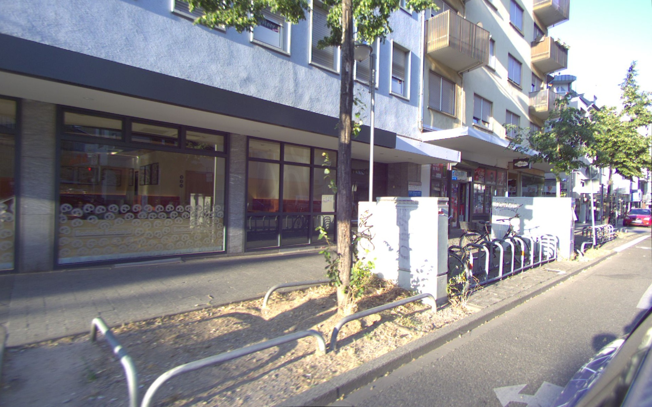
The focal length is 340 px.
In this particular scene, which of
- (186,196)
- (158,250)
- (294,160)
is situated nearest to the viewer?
(158,250)

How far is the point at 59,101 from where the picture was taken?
562 centimetres

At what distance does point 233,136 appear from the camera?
7.80m

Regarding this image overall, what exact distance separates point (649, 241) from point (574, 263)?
9079mm

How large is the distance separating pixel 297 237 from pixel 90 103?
5.37 meters

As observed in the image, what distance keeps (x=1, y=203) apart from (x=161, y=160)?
617 centimetres

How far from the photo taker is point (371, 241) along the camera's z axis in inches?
228

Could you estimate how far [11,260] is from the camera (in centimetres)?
542

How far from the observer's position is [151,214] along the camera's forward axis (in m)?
6.76

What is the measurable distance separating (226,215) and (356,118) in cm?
459

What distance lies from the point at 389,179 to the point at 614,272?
7136 mm

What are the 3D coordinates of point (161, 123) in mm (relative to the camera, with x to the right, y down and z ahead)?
(-3238, -1475, 6794)

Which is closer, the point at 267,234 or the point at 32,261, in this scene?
the point at 32,261

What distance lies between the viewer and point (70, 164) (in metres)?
14.3

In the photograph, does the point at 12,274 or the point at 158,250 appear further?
the point at 158,250

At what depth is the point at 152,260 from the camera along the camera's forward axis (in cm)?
666

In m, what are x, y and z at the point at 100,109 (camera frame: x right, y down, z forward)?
(-3.97, -1.55, 6.04)

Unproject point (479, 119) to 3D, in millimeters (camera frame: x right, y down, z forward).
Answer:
(7875, -3875, 16828)

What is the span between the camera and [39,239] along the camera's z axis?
5.54 metres

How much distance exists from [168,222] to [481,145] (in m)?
12.9

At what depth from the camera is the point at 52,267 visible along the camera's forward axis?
5.68 metres

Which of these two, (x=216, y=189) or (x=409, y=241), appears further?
(x=216, y=189)

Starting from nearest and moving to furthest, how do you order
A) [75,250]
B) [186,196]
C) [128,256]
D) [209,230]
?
[75,250] → [128,256] → [209,230] → [186,196]
